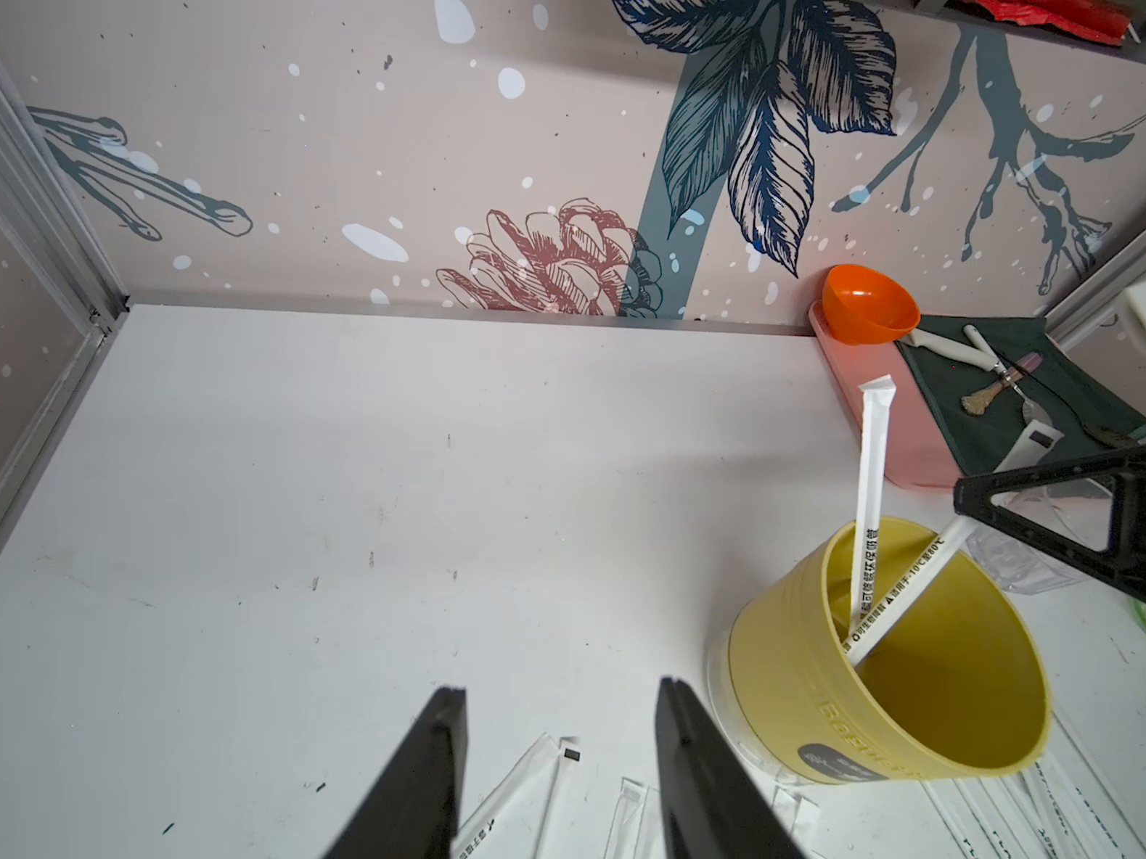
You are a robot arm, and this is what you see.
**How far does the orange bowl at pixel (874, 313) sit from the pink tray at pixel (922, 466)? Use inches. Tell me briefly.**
Somewhere around 7.7 in.

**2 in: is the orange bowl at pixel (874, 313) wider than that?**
yes

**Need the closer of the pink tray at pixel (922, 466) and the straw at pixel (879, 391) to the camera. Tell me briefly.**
That would be the straw.

